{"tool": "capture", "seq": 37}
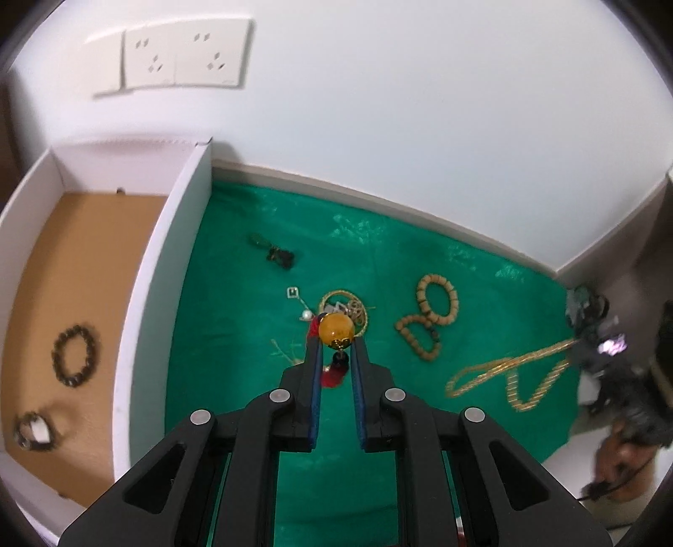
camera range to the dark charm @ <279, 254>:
32.0 cm
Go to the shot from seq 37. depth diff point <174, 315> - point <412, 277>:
-14.9 cm
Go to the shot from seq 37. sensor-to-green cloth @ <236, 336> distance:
26.3 cm
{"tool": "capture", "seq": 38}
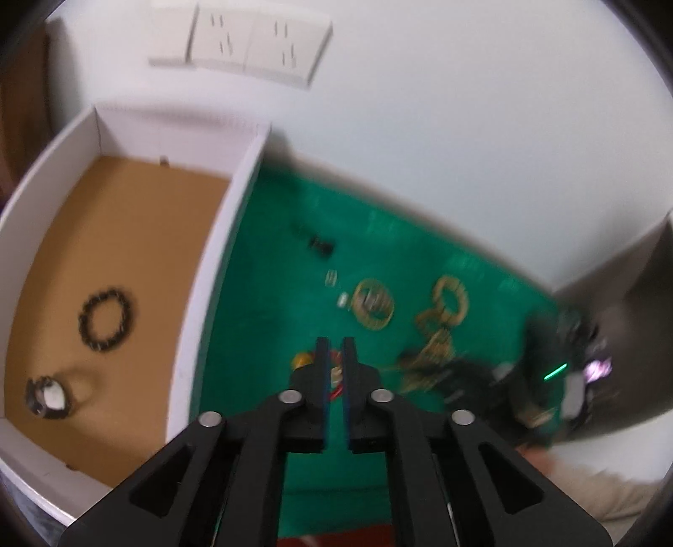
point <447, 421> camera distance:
6.6 cm
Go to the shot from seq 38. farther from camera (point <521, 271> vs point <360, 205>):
point <521, 271>
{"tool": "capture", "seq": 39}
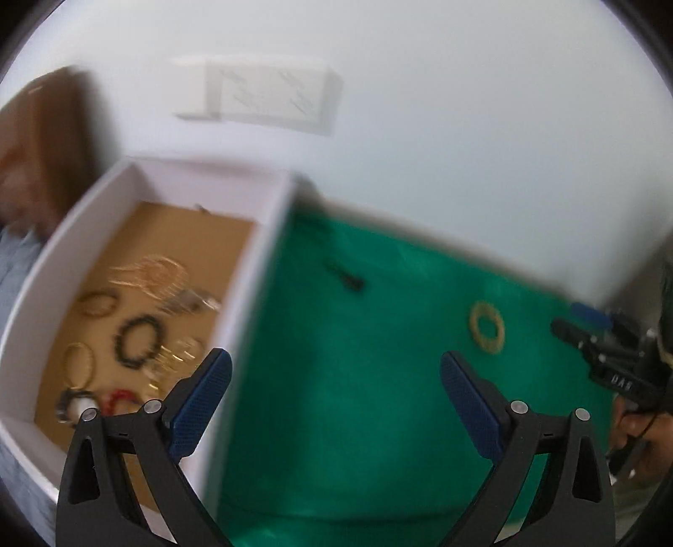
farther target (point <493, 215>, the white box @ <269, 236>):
point <493, 215>
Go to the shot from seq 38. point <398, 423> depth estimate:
6.6 cm
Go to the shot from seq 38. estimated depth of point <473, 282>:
47.9 cm
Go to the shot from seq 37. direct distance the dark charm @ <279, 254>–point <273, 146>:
14.6 cm
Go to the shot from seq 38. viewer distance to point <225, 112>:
27.0 cm
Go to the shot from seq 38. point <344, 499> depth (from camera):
22.1 cm
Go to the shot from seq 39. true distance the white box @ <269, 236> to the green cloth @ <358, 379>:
19.3 cm
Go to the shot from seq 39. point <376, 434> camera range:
25.8 cm
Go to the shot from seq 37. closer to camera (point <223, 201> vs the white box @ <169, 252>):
the white box @ <169, 252>
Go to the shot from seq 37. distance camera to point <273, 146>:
30.7 cm
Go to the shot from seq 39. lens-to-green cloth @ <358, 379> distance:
29.5 cm
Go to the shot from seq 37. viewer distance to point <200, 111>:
24.5 cm
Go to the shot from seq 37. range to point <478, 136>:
28.3 cm
